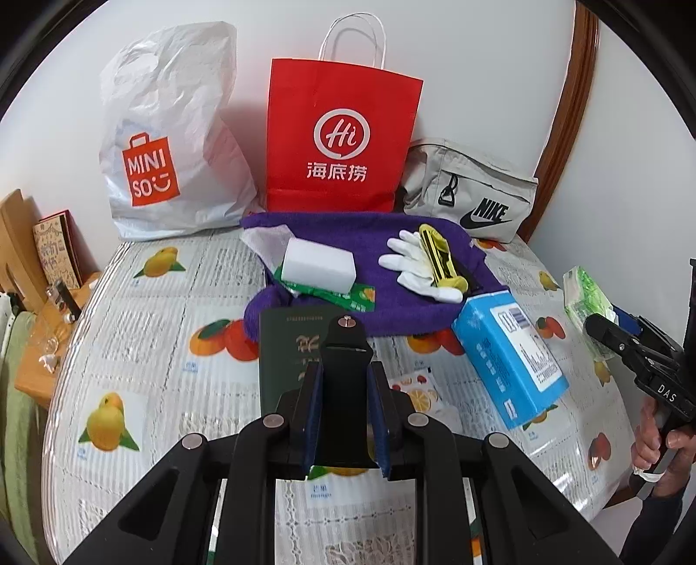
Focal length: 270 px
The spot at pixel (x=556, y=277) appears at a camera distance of 0.60m.
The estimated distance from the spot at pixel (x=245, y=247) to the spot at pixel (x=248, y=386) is 0.22m.
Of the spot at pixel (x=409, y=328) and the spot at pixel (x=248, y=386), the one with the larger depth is the spot at pixel (x=409, y=328).
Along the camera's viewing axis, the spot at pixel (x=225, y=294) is 0.31m out.
